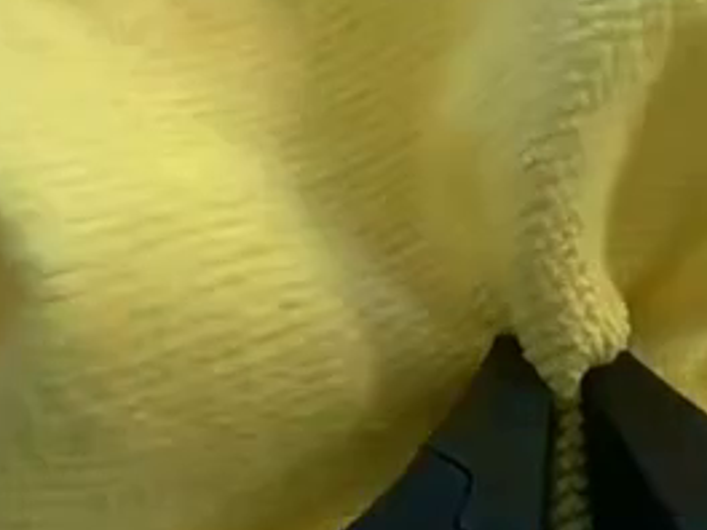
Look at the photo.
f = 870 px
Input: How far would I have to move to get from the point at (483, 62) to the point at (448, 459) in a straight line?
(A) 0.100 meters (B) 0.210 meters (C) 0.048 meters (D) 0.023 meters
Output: C
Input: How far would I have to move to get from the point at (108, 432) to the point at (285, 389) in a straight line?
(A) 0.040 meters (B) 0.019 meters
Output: B
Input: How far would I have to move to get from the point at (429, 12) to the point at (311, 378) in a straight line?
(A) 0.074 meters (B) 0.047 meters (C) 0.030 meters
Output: B
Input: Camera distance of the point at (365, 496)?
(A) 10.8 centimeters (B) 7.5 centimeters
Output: A
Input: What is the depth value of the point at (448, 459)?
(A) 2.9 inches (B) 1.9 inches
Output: A
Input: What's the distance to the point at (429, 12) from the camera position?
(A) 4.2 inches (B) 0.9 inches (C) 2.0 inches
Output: A
